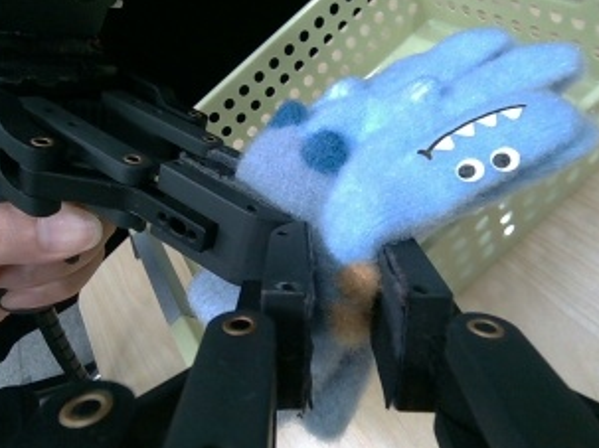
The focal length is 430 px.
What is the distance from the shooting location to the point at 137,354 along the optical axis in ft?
1.107

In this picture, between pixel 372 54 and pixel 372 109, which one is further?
pixel 372 54

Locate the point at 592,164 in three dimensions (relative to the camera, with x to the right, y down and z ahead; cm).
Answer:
(15.7, -3.2, 23.1)

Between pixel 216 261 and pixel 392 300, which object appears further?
pixel 216 261

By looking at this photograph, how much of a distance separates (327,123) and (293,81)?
234mm

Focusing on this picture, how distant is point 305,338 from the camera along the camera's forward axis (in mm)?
71

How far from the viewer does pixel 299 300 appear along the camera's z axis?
0.070 meters

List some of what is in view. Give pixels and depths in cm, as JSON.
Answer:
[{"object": "basket", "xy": [491, 8], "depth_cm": 29.4}, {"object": "glove", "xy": [429, 156], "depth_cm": 9.3}]

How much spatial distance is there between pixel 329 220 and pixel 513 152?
0.040 m

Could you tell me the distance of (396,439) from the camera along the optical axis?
8.80 inches

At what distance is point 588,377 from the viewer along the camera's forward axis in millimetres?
199

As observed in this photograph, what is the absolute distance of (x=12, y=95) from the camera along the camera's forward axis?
12.0cm

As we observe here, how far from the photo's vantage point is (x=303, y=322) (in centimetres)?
7.1

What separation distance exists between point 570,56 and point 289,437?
23.2 centimetres

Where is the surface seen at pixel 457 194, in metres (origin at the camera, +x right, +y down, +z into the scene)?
(0.032, -0.006, 0.088)

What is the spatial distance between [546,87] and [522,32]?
0.237 metres

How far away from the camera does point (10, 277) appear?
161 mm
